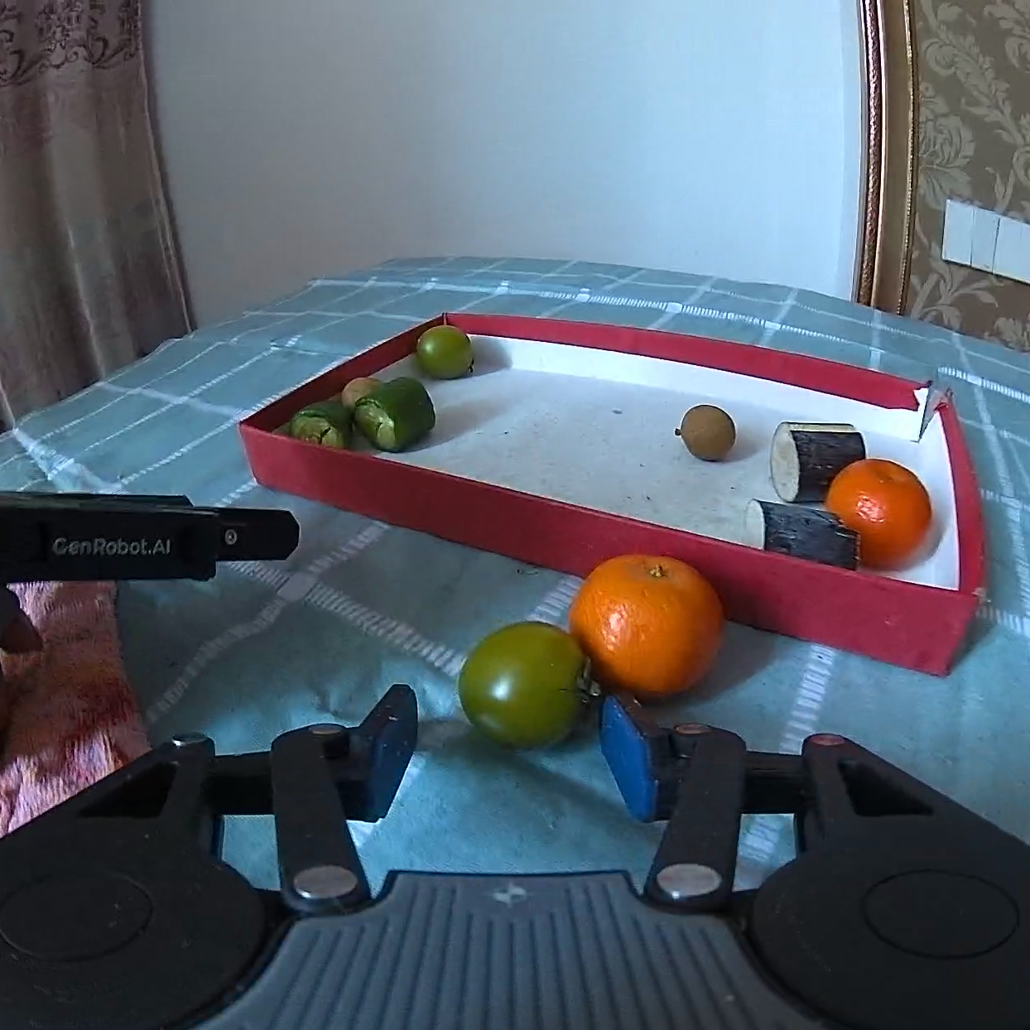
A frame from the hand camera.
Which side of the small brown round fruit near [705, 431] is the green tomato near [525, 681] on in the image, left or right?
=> Left
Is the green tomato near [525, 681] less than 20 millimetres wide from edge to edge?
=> No
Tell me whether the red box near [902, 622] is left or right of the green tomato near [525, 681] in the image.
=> Right
